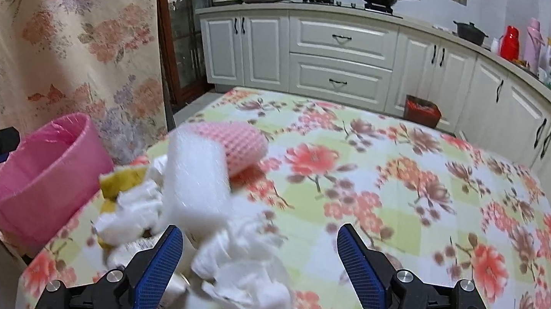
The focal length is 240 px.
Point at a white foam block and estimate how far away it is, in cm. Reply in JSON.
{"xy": [195, 190], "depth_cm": 18.0}
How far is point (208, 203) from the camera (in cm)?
18.2
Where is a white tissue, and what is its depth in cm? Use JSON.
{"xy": [255, 296], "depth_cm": 13.8}
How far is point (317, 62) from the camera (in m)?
1.49
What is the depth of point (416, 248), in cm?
20.0
